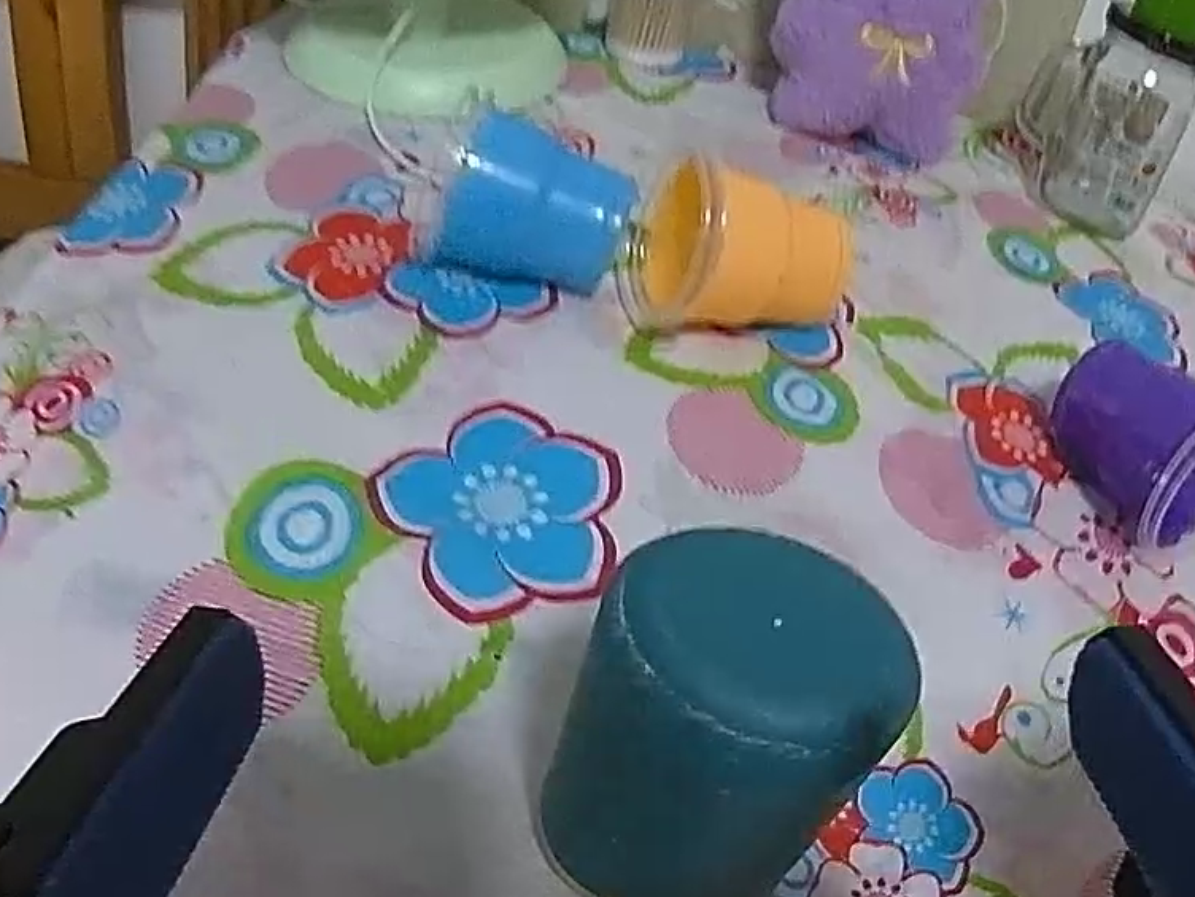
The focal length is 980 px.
> How far away does the orange plastic cup at pixel (x=725, y=250) sit from the point where this was shot?
14.9 inches
> Give me the width of the blue plastic cup at pixel (x=531, y=207), please.
3.0 inches
